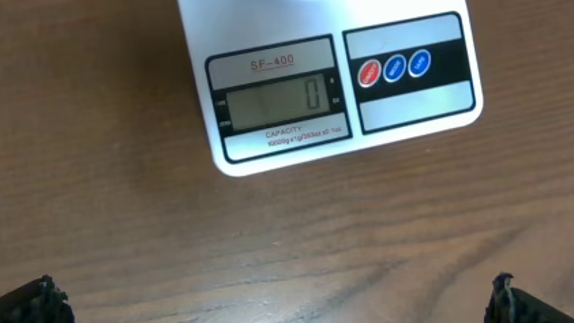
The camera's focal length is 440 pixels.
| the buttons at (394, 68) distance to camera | 23 centimeters. |
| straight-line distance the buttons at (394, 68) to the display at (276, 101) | 7 centimeters. |
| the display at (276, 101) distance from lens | 23 centimeters. |
